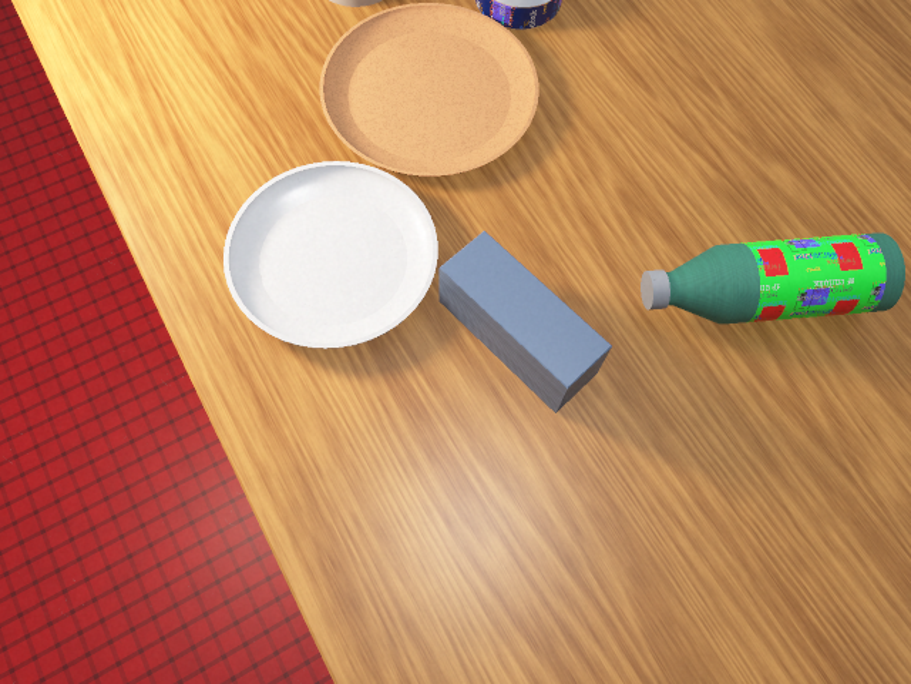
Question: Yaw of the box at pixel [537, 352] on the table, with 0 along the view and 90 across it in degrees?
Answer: around 47 degrees

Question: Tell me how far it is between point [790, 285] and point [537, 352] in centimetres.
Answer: around 19.8 cm

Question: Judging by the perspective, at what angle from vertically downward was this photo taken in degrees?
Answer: around 23 degrees

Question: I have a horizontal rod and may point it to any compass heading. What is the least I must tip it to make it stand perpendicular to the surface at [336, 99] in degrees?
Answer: around 65 degrees

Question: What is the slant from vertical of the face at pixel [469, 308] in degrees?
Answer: around 0 degrees

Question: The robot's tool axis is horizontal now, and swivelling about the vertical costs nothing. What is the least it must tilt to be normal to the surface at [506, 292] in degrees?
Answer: around 90 degrees

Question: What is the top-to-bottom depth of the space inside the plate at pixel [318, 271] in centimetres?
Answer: around 1.5 cm

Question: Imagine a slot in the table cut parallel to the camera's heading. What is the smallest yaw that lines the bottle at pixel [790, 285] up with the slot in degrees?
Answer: around 81 degrees

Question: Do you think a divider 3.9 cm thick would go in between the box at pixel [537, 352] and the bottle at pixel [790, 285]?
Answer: yes

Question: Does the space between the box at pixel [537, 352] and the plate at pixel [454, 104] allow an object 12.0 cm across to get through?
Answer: no

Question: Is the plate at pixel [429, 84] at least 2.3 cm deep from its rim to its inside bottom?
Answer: no

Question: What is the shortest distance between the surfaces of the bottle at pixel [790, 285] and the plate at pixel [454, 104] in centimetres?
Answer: around 16.2 cm

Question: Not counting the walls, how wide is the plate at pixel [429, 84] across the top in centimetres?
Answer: around 18.9 cm

